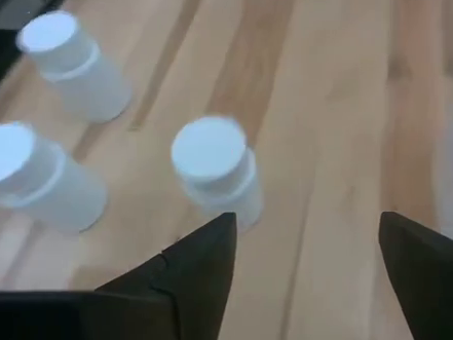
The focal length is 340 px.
Using column numbers that increase to the right, is the column of the bottle at (213,158) the smaller number compared with the cap at (58,45)?
Answer:
no
For a vector drawn from the bottle at (213,158) to the cap at (58,45) in image coordinates, does its horizontal component point right or left?
Answer:
left
